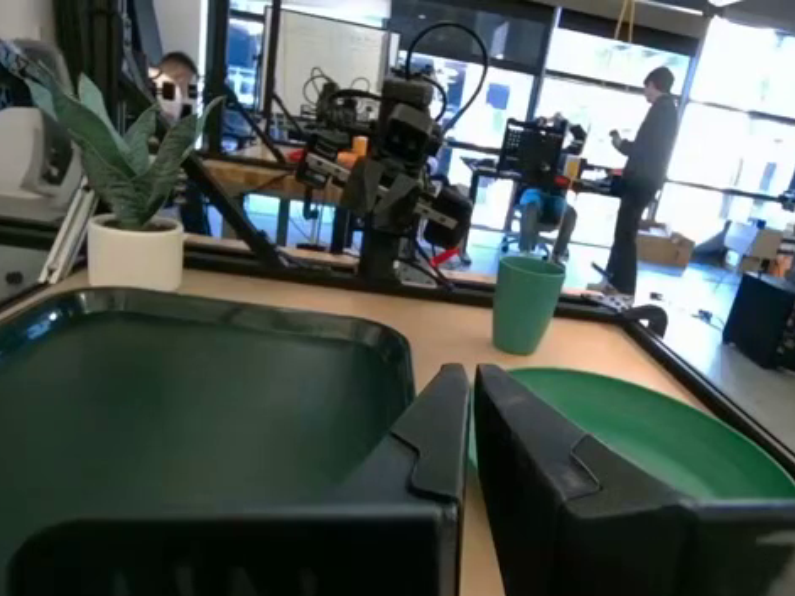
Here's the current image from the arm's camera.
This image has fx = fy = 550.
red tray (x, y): Not in frame.
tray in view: True.
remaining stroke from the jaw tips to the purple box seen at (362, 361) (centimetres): No purple box in this image.
